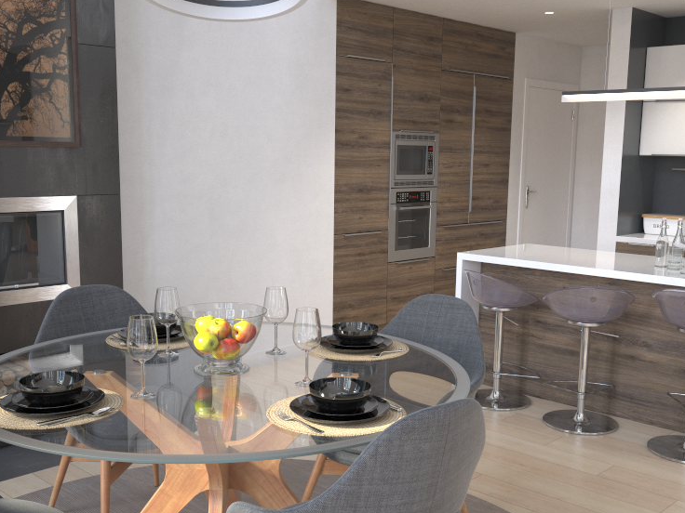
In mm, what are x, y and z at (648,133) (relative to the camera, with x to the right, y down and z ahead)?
(2306, -929, 6242)

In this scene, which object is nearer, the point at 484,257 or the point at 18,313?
the point at 18,313

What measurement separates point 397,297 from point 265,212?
1555mm

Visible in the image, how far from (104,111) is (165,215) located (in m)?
0.86

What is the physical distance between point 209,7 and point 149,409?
1.27 metres

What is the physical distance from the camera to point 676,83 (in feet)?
19.9

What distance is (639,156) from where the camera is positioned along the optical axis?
6.32 metres

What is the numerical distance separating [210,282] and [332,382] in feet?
10.2

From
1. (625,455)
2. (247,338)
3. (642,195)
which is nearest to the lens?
(247,338)

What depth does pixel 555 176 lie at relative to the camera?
8.07 metres

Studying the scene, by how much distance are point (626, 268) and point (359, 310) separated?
231 cm

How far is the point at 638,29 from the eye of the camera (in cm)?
608

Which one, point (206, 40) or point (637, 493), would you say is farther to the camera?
point (206, 40)

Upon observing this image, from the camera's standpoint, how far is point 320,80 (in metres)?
5.70

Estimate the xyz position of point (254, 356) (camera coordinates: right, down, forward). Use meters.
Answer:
(-0.29, 0.33, 2.69)

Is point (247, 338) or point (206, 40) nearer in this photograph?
point (247, 338)

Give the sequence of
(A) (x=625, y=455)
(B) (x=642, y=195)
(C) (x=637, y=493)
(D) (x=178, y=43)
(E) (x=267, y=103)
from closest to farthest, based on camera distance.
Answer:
(C) (x=637, y=493) → (A) (x=625, y=455) → (D) (x=178, y=43) → (E) (x=267, y=103) → (B) (x=642, y=195)

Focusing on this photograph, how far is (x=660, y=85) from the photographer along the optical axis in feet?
20.2

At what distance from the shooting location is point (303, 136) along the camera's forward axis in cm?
563

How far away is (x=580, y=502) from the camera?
342 centimetres

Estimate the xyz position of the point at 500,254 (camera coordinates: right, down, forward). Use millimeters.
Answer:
(947, -13, 4945)

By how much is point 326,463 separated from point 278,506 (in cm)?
51

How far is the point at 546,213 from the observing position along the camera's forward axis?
8.03 meters
